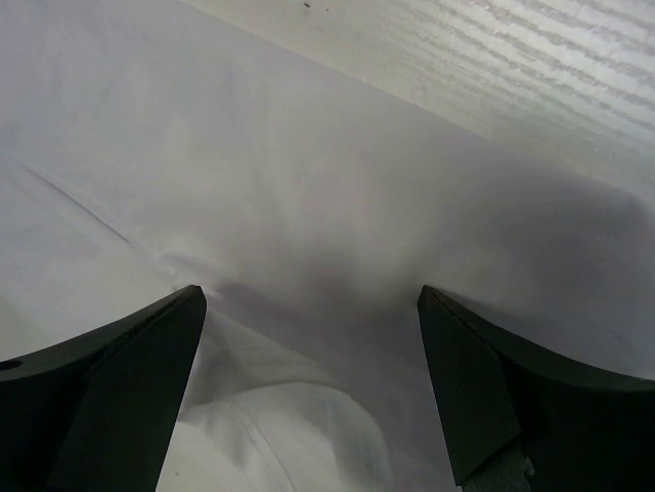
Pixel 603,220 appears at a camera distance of 120 mm.
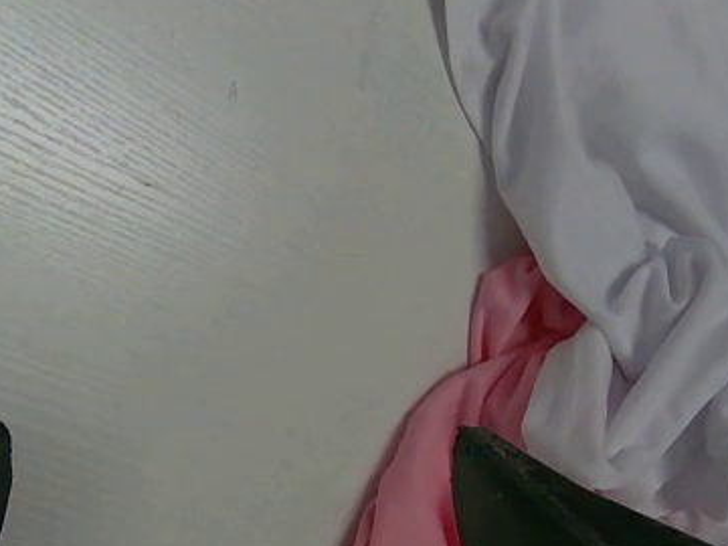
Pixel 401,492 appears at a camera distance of 363 mm.
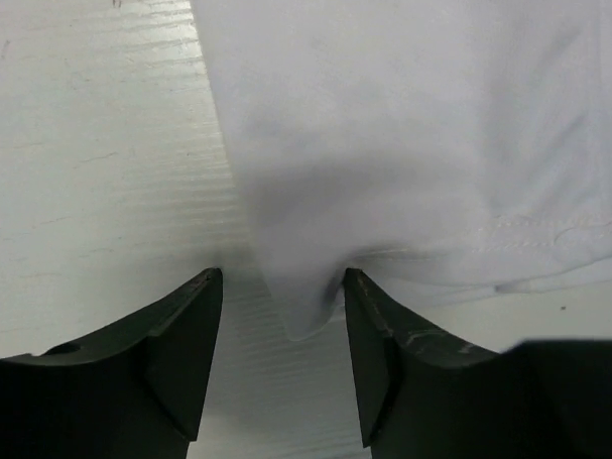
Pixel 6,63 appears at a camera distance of 121 mm.
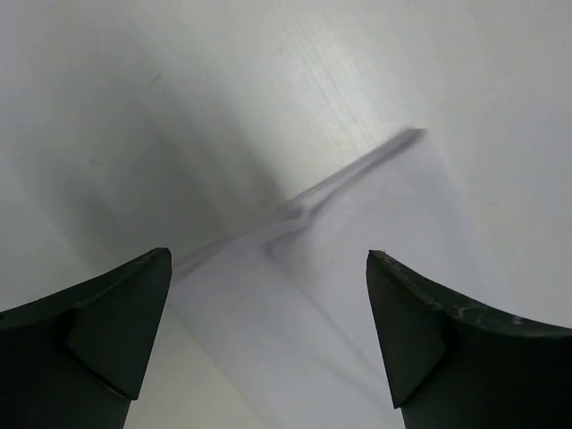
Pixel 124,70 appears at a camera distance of 203 mm.
